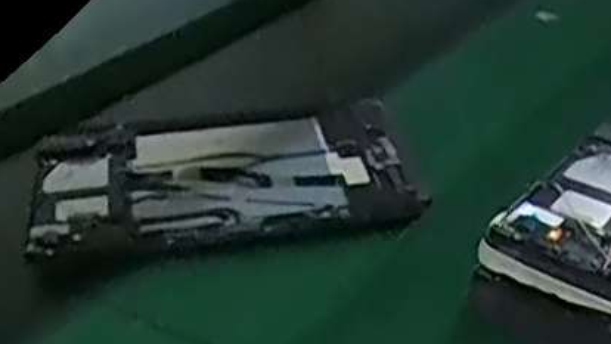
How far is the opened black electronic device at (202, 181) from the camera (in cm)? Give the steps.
Endpoints: (27, 237), (431, 199)
Physical size ≈ 27.5 cm
Size in the image = √((431 − 27)² + (237 − 199)²) = 406 px
Focal length ≈ 930 px
Depth = focal length × physical size ÷ size in the image = 930 × 27.5 ÷ 406 = 63.0 cm
